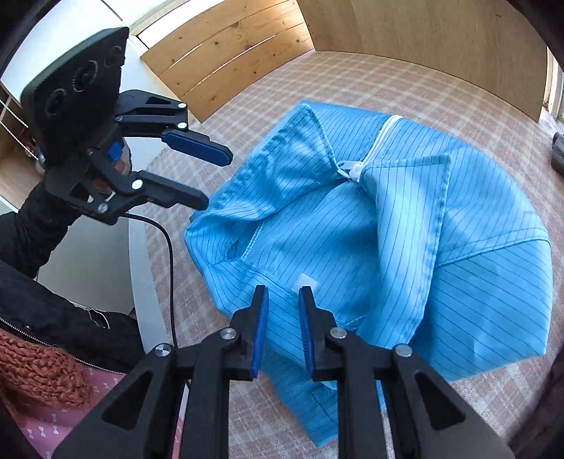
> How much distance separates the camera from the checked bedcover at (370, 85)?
11.4 inches
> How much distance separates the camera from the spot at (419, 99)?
9.1 inches
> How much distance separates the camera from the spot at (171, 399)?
1.9 inches
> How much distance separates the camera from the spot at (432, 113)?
8.4 inches
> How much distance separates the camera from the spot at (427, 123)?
8.3 inches
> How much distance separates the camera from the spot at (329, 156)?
6.7 inches
